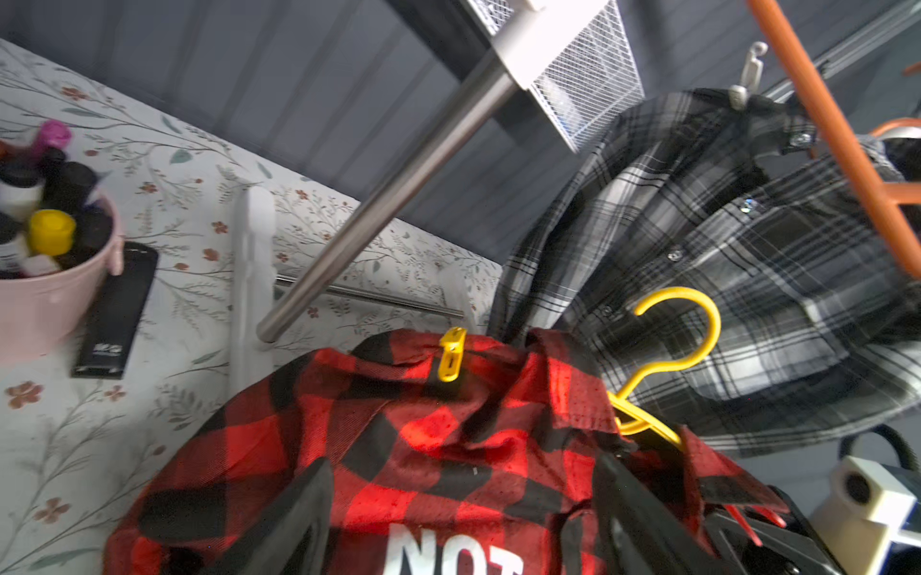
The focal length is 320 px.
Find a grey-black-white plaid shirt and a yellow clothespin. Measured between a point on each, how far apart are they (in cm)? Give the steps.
Grey-black-white plaid shirt: at (669, 210), depth ≈ 39.4 cm
Yellow clothespin: at (452, 340), depth ≈ 22.6 cm
Offset across the image ≈ 28.9 cm
Depth offset = 39.4 - 22.6 = 16.8 cm
Total distance = √(offset across the image² + depth offset²) = √(28.9² + 16.8²) = 33.4 cm
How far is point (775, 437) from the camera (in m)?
0.31
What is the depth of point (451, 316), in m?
0.64
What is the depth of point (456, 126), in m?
0.17
